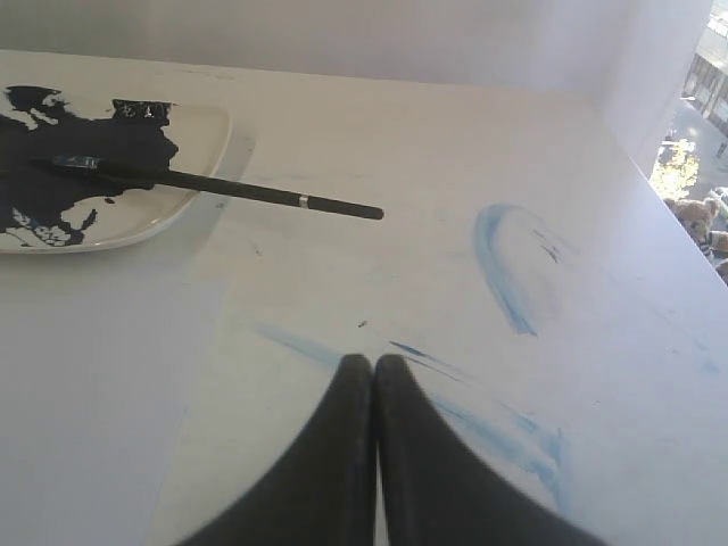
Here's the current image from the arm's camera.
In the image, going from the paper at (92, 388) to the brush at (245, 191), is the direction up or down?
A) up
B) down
A
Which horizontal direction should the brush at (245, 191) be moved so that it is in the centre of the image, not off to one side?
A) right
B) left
A
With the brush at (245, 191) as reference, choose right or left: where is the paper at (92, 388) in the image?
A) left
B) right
A
